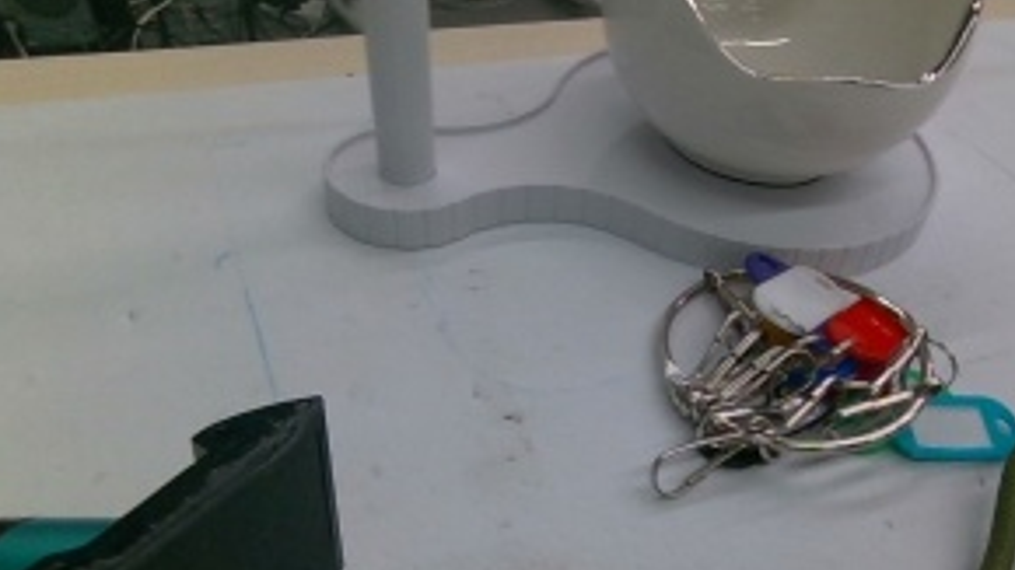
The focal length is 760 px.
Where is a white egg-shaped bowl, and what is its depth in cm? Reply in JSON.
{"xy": [764, 96], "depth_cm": 24.5}
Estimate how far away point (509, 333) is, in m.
0.245
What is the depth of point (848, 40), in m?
0.314
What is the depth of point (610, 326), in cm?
25.4
